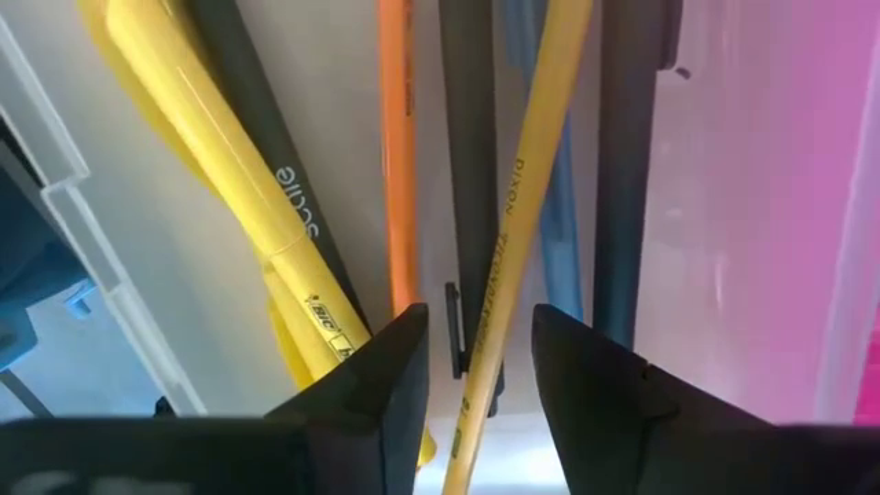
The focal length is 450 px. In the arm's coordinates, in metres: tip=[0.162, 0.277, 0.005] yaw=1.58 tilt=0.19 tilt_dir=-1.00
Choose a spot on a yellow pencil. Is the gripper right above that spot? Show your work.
Yellow pencil: pixel (516, 234)
Where the gripper would land: (481, 323)
Gap right in the picture ≈ 0.006 m
Gap up in the picture ≈ 0.028 m
Picture right, in the arm's axes = (cos(yaw), sin(yaw)) = (cos(1.58), sin(1.58)) = (-0.009, 1.000)
Picture up, in the arm's axes = (-sin(yaw), cos(yaw)) = (-1.000, -0.009)
Move = gap right × picture right + gap up × picture up = 0.006 × (-0.009, 1.000) + 0.028 × (-1.000, -0.009) = (-0.028, 0.006) m
Target = tip + move = (0.162, 0.277) + (-0.028, 0.006) = (0.134, 0.283) m
Distance to move = √((-0.028)² + 0.006²) = 0.029 m
Lined up (within 0.02 m)? 0.029 ≥ 0.02, so no
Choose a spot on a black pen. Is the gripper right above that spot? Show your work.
Black pen: pixel (466, 165)
Where the gripper would land: (481, 323)
Gap right in the picture ≈ -0.005 m
Gap up in the picture ≈ 0.039 m
Picture right, in the arm's axes = (cos(yaw), sin(yaw)) = (cos(1.58), sin(1.58)) = (-0.009, 1.000)
Picture up, in the arm's axes = (-sin(yaw), cos(yaw)) = (-1.000, -0.009)
Move = gap right × picture right + gap up × picture up = -0.005 × (-0.009, 1.000) + 0.039 × (-1.000, -0.009) = (-0.039, -0.005) m
Target = tip + move = (0.162, 0.277) + (-0.039, -0.005) = (0.123, 0.272) m
Distance to move = √((-0.039)² + (-0.005)²) = 0.039 m
Lined up (within 0.02 m)? 0.039 ≥ 0.02, so no
